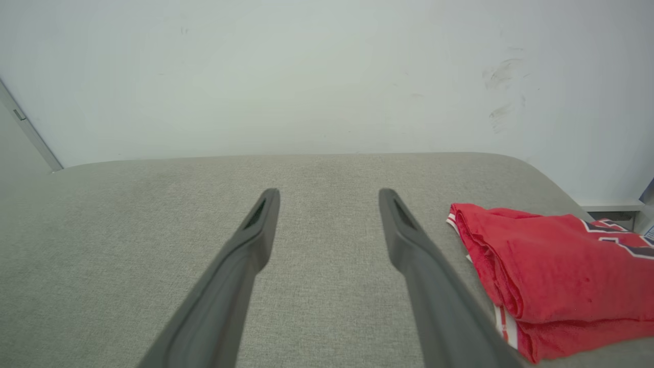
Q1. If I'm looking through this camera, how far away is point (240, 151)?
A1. 741 mm

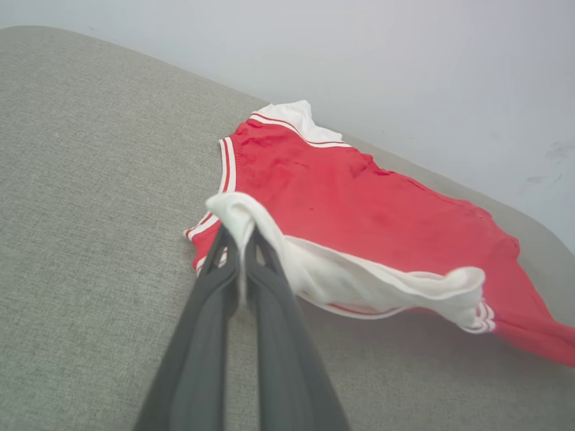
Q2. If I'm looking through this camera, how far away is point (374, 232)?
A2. 337 mm

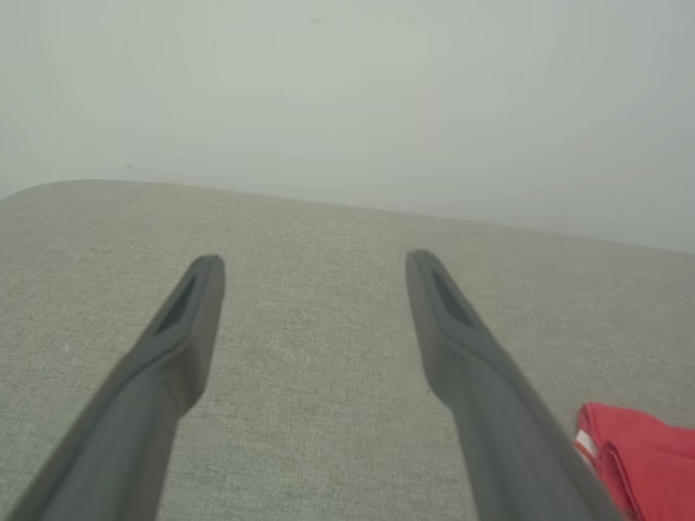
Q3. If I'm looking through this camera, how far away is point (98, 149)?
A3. 683 mm

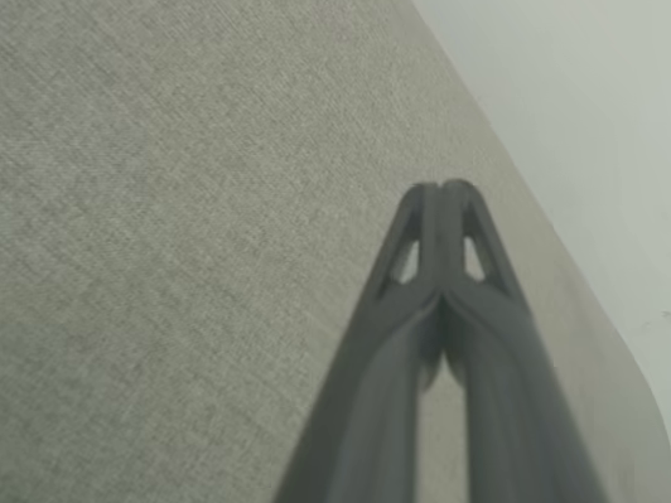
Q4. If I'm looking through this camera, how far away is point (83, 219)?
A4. 186 mm

